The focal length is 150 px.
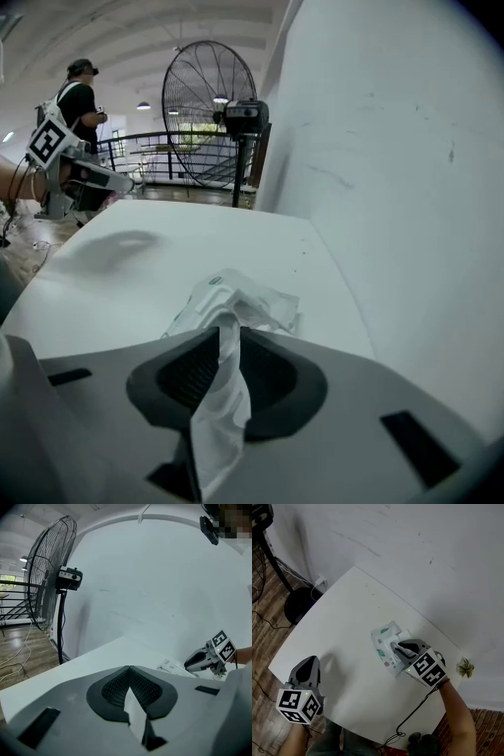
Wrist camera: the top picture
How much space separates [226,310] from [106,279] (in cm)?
19.4

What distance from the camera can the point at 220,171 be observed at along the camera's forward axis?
2.689m

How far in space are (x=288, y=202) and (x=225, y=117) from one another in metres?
0.481

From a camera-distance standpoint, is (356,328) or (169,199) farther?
(169,199)

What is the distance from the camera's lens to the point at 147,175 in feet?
7.079

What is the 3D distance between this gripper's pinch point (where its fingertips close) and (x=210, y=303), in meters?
0.023

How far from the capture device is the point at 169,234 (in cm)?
26.5

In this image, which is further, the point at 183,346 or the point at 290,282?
the point at 290,282

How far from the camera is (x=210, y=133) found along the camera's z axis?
83.25 inches

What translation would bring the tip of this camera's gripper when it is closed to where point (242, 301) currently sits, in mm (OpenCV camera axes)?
(13, -11, 23)

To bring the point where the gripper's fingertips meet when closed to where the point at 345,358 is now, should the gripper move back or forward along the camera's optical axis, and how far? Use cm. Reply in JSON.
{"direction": "back", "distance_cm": 4.3}

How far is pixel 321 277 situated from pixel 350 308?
7.0cm

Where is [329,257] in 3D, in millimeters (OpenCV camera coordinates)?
(163, 11, 302)

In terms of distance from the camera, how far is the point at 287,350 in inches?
2.90

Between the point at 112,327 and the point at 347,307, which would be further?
the point at 347,307

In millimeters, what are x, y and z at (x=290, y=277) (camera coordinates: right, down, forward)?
(63, 40, 239)

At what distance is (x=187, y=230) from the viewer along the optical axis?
28.6 cm

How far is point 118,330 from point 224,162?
122.68 inches

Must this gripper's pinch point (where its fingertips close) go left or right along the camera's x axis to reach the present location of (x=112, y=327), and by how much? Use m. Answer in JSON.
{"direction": "left", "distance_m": 0.137}

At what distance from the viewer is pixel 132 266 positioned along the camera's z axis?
0.188 metres

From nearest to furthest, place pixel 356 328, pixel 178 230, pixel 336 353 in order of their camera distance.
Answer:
1. pixel 336 353
2. pixel 356 328
3. pixel 178 230

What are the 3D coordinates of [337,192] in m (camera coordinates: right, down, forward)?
(0.198, -0.134, 0.310)

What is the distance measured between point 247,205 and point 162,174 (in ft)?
5.714

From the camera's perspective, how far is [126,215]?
284mm

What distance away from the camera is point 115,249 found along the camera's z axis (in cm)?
20.2

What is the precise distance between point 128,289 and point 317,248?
1.160 ft

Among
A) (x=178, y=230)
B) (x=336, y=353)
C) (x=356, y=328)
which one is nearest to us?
(x=336, y=353)
